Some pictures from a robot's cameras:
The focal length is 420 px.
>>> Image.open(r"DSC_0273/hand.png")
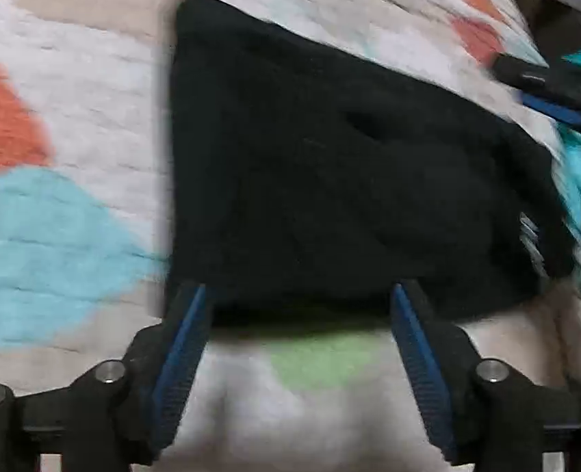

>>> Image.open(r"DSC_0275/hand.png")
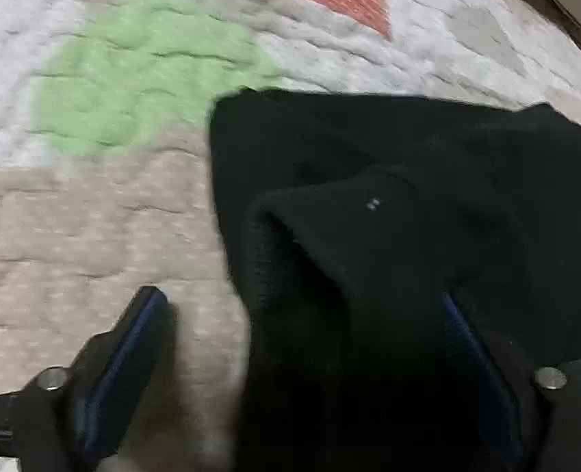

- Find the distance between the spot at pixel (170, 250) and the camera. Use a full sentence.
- The spot at pixel (170, 250) is at a depth of 13 cm.
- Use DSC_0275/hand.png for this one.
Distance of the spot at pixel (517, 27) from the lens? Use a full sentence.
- From the lens, the spot at pixel (517, 27) is about 26 cm away.
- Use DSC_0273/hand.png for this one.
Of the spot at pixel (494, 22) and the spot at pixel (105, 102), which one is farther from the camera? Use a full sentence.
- Of the spot at pixel (105, 102) and the spot at pixel (494, 22), the camera is farther from the spot at pixel (494, 22).
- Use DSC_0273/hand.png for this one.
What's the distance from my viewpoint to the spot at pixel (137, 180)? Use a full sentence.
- The spot at pixel (137, 180) sits 19 cm from the camera.
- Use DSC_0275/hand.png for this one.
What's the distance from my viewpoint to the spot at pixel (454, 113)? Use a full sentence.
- The distance from the camera to the spot at pixel (454, 113) is 18 cm.
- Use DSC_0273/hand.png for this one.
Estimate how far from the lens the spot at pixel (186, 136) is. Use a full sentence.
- Seen from the camera, the spot at pixel (186, 136) lies at a depth of 20 cm.
